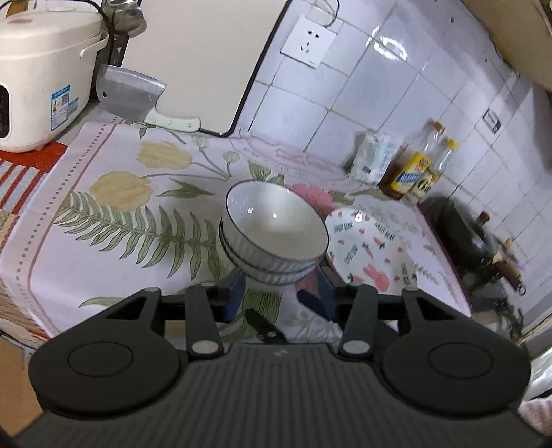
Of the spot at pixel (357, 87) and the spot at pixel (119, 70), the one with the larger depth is the spot at pixel (357, 87).
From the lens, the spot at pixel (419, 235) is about 64.3 centimetres away.
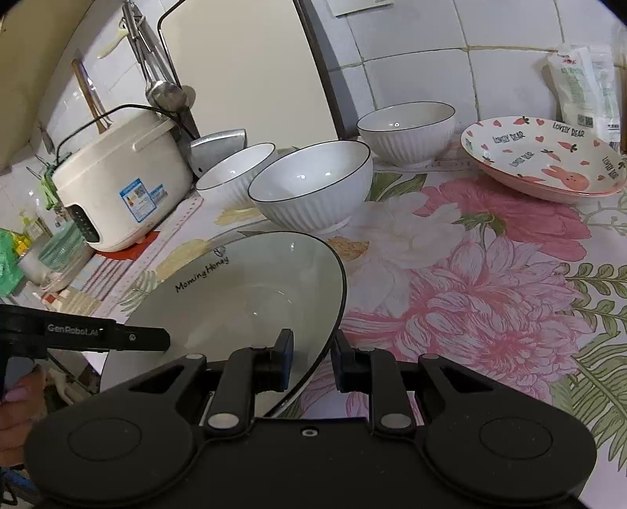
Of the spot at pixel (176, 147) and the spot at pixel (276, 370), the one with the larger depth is the spot at pixel (176, 147).
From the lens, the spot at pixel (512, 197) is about 21.8 centimetres away.
